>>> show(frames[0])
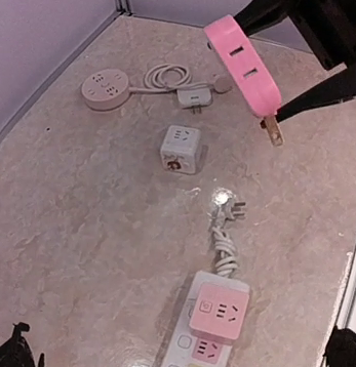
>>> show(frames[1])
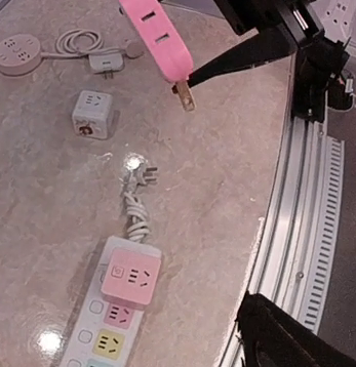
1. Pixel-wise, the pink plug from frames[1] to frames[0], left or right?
Right
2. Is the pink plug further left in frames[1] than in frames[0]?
Yes
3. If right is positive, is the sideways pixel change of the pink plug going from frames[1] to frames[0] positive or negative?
Positive
